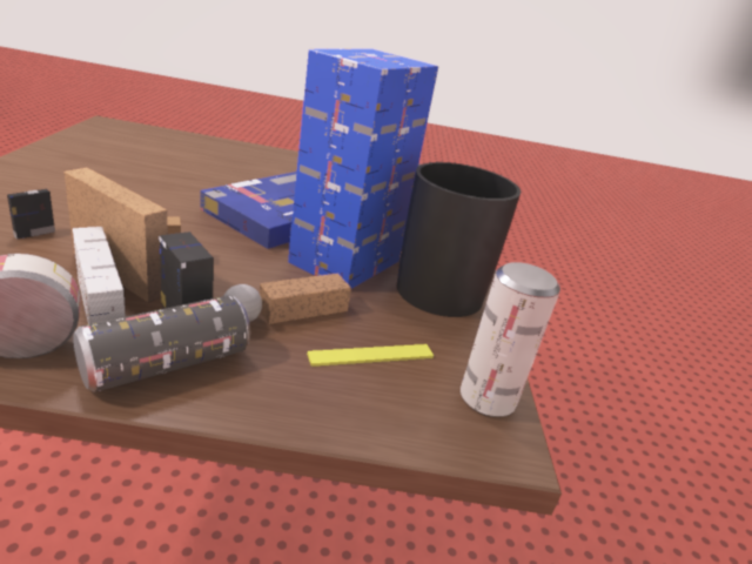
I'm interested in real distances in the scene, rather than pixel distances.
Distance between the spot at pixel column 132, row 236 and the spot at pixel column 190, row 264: 3.5 inches
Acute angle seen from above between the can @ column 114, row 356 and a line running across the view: 37°
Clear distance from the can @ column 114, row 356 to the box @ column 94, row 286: 0.5 inches
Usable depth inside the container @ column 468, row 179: 5.7 inches
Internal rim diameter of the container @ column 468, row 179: 4.3 inches
